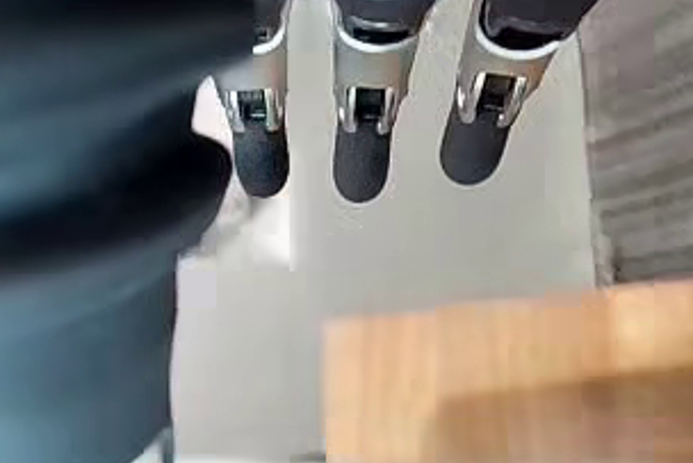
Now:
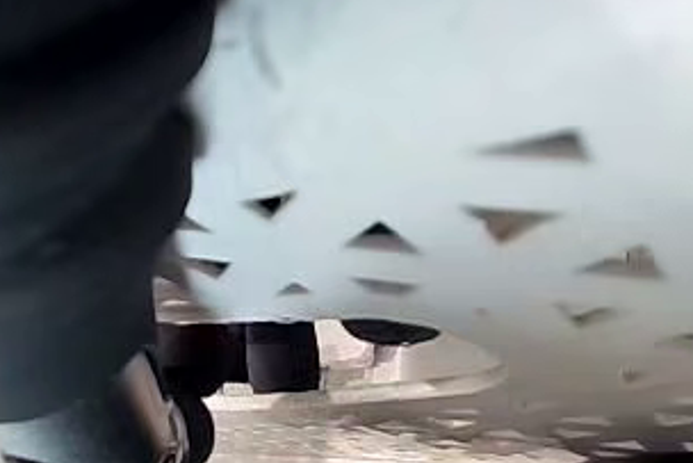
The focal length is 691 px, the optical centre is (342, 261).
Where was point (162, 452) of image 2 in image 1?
on the gripper
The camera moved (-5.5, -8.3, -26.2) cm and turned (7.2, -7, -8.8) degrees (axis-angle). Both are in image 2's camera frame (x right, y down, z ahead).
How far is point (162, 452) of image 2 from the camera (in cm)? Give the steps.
Match in image 1: it moves with the camera, so can't triangulate
Estimated depth ≈ 9.0 cm
